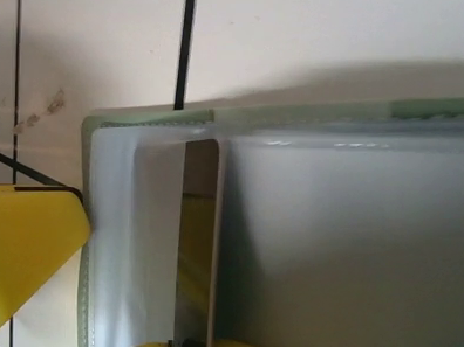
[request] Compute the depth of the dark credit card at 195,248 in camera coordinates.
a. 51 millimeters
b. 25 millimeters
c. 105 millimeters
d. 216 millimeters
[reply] c.
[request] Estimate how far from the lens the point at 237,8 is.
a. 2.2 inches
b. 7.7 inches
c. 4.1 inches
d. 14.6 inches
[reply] c.
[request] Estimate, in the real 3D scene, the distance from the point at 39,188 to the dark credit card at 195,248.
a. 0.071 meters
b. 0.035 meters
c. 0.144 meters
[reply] a.
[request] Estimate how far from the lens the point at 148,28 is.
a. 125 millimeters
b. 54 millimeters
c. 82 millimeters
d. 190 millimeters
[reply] a.
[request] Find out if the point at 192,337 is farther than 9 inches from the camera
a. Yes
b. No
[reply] b.
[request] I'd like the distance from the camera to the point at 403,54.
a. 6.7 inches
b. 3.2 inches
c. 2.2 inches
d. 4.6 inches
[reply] b.
